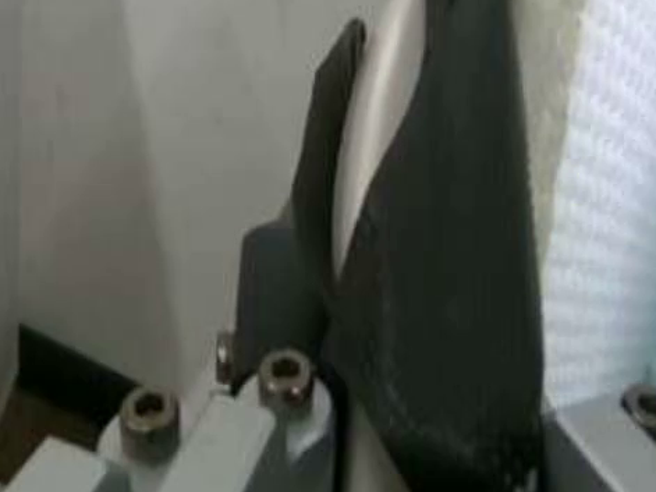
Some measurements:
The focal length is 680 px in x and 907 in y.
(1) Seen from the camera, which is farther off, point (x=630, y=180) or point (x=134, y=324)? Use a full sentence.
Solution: As for point (x=630, y=180) and point (x=134, y=324), the farther away is point (x=134, y=324).
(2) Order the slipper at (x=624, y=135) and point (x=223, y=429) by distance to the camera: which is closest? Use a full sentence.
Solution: Of the slipper at (x=624, y=135) and point (x=223, y=429), the one in front from the camera's view is point (x=223, y=429).
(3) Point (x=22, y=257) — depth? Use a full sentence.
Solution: The distance between the lens and point (x=22, y=257) is 41.0 centimeters.
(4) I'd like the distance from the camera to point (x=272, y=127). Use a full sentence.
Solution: Measured from the camera, point (x=272, y=127) is 31.1 centimeters away.
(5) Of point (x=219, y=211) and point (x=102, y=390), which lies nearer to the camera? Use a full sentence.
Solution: Between point (x=219, y=211) and point (x=102, y=390), the one that comes first in depth is point (x=219, y=211).
